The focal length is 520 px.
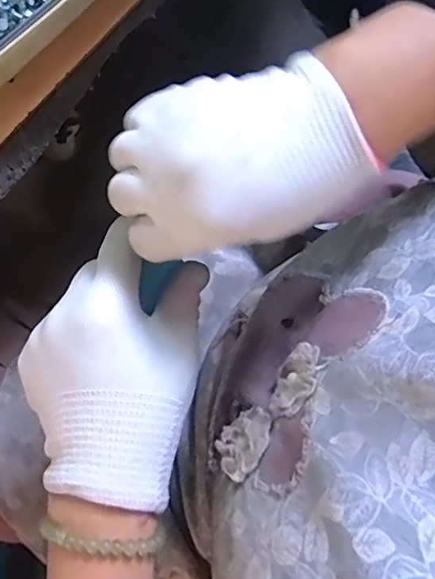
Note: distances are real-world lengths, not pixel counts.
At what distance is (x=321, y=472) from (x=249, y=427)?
0.180 ft

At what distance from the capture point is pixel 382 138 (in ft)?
0.731

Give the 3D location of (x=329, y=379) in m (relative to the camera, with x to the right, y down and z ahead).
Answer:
(0.043, 0.033, 0.237)

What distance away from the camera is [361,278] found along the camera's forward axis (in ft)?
0.888

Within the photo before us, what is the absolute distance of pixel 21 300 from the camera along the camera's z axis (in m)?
0.543

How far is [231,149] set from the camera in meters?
0.204

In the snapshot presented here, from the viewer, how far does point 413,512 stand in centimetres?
20.4

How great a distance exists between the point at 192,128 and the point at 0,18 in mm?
144

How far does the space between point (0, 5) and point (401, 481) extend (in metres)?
0.288

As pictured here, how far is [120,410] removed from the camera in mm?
244

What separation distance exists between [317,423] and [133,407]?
0.255ft

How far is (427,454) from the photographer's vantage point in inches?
8.33

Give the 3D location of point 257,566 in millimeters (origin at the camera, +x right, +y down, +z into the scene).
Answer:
(11, 100, 231)

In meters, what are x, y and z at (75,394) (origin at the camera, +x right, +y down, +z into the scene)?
(-0.067, 0.045, 0.246)

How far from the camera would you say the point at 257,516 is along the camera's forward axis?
0.239 metres

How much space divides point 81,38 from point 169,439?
9.33 inches

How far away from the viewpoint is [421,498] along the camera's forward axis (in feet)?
0.677
